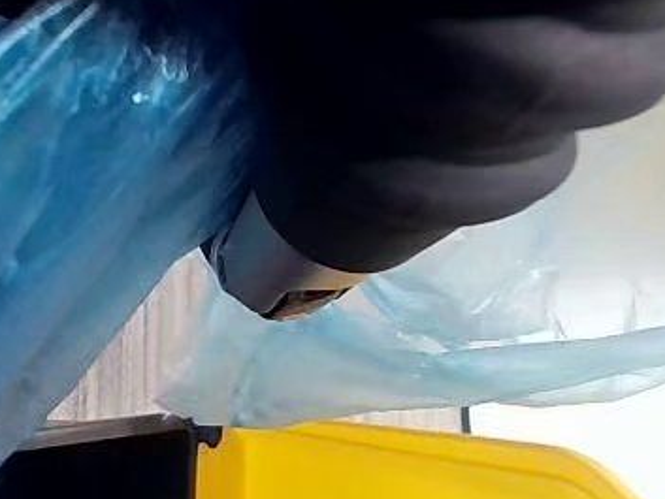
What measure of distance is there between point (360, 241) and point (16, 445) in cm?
6.9

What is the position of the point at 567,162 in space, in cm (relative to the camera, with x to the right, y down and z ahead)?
(3.1, -1.2, 7.9)

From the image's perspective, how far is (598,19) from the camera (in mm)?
55

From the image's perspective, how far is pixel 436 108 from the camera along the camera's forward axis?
0.06 meters

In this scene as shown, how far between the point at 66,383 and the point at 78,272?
2.5 cm

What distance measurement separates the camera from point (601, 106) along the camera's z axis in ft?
0.21

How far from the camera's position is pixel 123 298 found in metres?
0.09

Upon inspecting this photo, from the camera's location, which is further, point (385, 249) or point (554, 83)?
point (385, 249)

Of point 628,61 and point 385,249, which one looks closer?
point 628,61

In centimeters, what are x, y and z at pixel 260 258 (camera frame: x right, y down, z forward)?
(-1.2, 0.1, 9.0)

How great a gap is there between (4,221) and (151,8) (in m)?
0.03

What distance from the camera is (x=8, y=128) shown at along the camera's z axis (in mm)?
65

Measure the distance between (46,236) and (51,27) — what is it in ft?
0.09

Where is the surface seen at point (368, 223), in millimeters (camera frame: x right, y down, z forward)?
(5, -4, 79)

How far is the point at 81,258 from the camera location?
0.08 metres

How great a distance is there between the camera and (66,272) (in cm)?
7.8

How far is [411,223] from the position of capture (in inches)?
3.13

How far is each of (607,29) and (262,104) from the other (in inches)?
1.58

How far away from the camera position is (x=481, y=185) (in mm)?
76
